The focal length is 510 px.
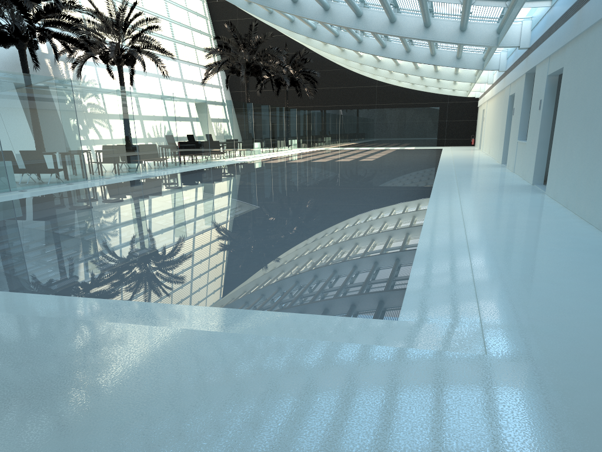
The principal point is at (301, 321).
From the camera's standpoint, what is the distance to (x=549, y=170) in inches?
389

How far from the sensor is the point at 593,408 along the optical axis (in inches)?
94.5

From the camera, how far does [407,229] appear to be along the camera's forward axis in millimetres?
7014

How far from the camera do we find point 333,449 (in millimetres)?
2120

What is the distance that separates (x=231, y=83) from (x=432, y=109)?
51.6ft

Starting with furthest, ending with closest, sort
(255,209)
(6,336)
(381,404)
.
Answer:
(255,209) → (6,336) → (381,404)

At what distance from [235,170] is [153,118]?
3273 millimetres

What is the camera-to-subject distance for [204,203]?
995 cm

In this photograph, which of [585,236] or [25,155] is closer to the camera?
[585,236]

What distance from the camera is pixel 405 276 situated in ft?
15.7

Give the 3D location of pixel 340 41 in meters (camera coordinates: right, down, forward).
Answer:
(1.56, -11.01, 20.18)

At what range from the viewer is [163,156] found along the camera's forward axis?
1861cm

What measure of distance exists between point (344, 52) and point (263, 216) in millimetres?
21347

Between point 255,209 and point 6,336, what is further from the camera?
point 255,209

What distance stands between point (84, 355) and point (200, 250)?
308 centimetres

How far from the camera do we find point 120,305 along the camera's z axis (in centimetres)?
407

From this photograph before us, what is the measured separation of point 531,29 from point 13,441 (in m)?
15.5

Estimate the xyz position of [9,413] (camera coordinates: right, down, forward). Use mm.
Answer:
(-1392, 438, 2444)

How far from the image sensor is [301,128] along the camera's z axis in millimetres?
35980

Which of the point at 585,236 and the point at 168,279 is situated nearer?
the point at 168,279

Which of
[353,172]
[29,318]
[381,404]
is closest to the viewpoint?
[381,404]

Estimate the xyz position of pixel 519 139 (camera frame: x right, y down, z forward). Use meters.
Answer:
(6.25, -5.21, 14.67)

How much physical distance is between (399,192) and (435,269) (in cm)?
661
